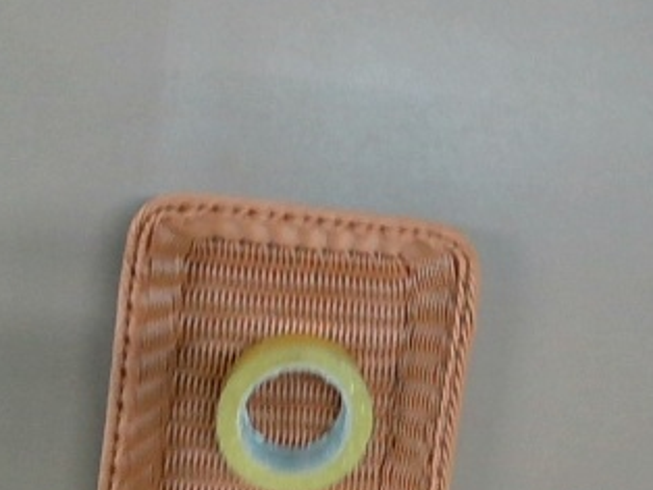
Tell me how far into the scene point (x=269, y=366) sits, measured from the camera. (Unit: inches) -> It's roughly 22.7 inches from the lens.
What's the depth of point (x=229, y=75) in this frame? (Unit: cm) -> Around 58.8 centimeters.
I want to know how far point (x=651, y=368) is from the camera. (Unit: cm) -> Around 63.6 centimeters.
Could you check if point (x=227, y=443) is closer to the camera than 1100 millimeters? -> Yes.
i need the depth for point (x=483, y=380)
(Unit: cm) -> Its depth is about 62.8 centimeters.
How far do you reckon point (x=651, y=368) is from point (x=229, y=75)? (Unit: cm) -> Roughly 40.4 centimeters in a straight line.
